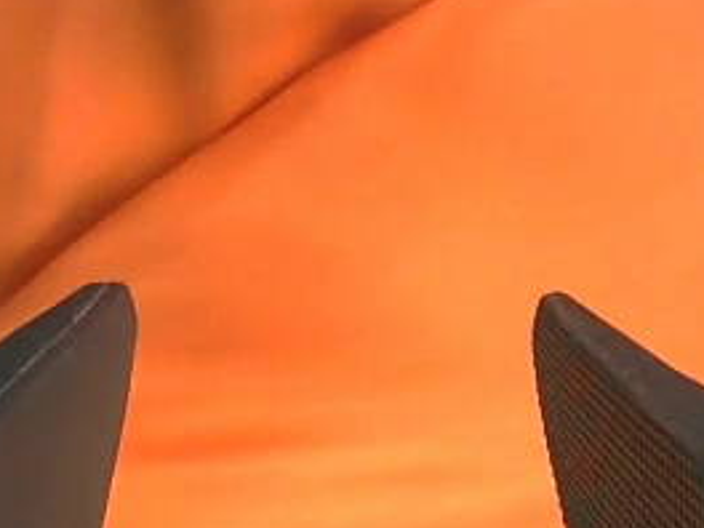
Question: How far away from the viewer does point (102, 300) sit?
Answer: about 0.137m

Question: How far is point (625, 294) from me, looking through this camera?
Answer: about 0.225m

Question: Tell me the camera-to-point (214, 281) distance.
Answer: about 0.197m

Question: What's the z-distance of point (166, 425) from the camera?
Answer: about 0.212m

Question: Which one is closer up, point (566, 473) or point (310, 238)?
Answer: point (566, 473)

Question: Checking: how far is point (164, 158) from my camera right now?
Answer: about 0.192m

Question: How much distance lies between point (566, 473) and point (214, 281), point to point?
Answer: about 0.088m

